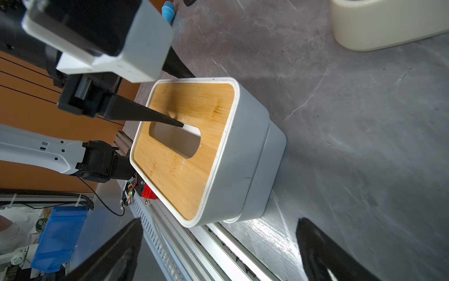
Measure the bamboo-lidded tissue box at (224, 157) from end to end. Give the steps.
True span ~ 20.8 cm
Endpoints: (137, 129), (275, 174)
Span in pixels = sqrt((275 - 137)**2 + (174 - 129)**2) = 145 px
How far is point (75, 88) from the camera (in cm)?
12.0
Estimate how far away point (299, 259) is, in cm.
17.6
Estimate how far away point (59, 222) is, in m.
0.606
